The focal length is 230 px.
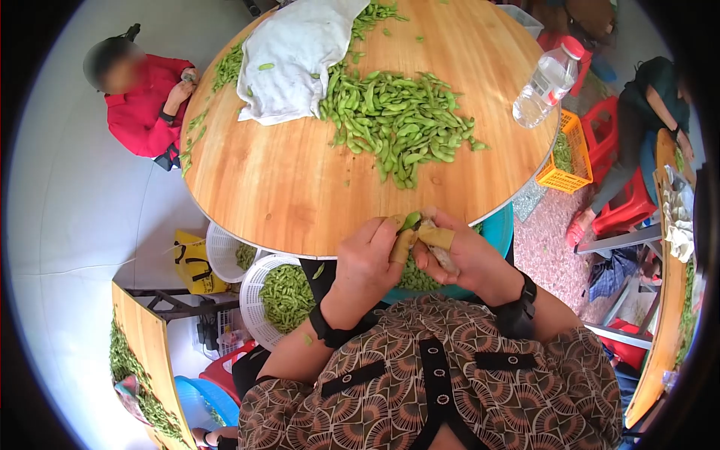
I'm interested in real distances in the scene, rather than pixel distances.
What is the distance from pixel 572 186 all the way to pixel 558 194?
0.368 feet

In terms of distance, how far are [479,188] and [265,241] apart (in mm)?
379

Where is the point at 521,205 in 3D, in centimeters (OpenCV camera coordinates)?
(85.9, -8.2, 99.9)

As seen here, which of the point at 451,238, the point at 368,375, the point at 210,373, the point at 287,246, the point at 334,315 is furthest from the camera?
the point at 210,373

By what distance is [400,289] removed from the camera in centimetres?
51.6

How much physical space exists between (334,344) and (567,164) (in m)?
1.536

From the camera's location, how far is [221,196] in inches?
17.39

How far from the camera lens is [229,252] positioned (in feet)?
3.815

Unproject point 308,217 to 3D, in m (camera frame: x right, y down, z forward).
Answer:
(-0.085, -0.007, 0.387)

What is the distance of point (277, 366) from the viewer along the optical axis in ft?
0.900

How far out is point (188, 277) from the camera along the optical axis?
2.957ft

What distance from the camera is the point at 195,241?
104.9 centimetres

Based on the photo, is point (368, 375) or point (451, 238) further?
point (451, 238)

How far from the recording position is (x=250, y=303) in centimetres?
92.8

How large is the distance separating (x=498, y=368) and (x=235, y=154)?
1.941 ft

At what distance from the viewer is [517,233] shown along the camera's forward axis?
3.187 ft

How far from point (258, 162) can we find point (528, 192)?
1.272 m

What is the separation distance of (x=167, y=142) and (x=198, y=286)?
27.62 inches

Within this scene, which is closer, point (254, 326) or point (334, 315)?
point (334, 315)

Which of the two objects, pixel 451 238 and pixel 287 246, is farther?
pixel 287 246

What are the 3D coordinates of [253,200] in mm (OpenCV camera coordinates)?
(-207, -40, 418)

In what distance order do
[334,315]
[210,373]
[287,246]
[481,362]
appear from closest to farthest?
1. [481,362]
2. [334,315]
3. [287,246]
4. [210,373]

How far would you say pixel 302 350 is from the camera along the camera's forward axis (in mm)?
274
